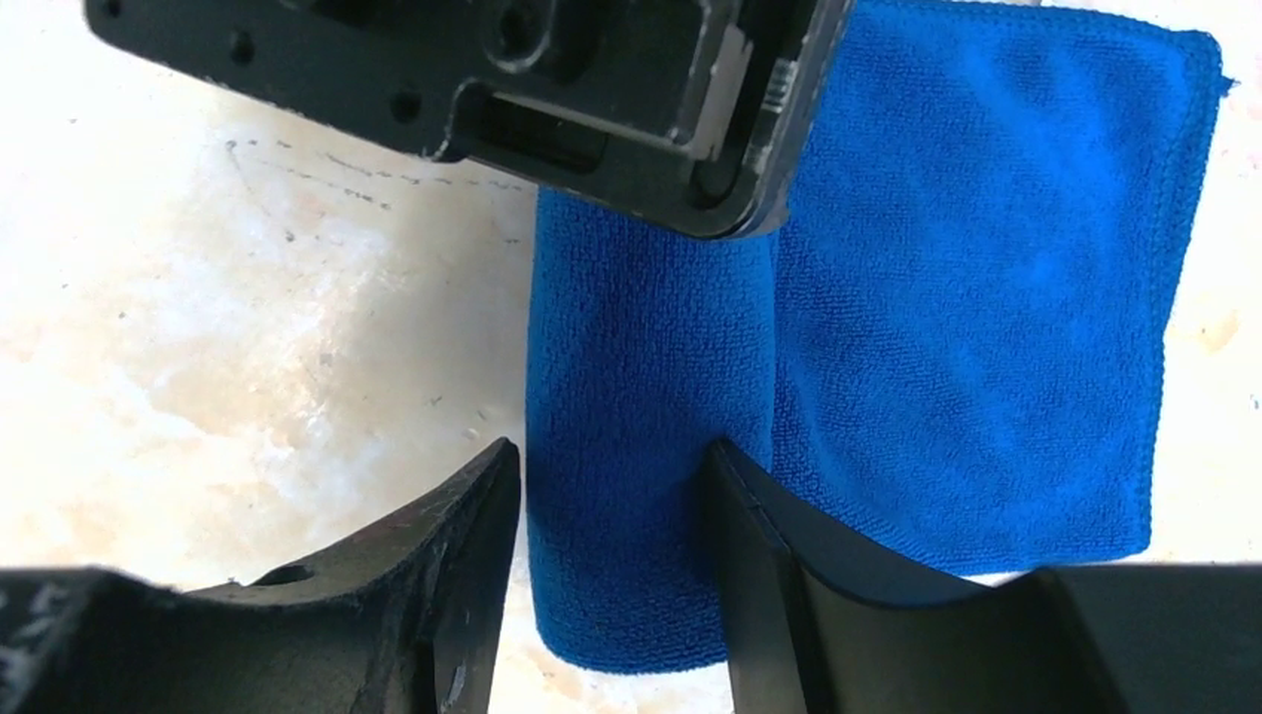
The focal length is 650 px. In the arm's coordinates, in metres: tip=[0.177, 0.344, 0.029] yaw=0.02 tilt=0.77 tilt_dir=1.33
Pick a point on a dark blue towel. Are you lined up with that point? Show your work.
Dark blue towel: pixel (913, 342)
Spot straight below the gripper: (614, 449)
Offset right in the picture ~ 0.079 m
Offset up in the picture ~ 0.023 m
Picture right, in the arm's axes = (cos(yaw), sin(yaw)) = (cos(0.02), sin(0.02)) = (1.000, 0.020)
Picture up, in the arm's axes = (-sin(yaw), cos(yaw)) = (-0.020, 1.000)
Move = offset right * picture right + offset up * picture up = 0.079 * (1.000, 0.020) + 0.023 * (-0.020, 1.000) = (0.079, 0.025) m
Target = tip + move = (0.177, 0.344) + (0.079, 0.025) = (0.256, 0.369) m
Distance to move = sqrt(0.079**2 + 0.025**2) = 0.083 m
Lined up (within 0.02 m)? 0.083 >= 0.02, so no
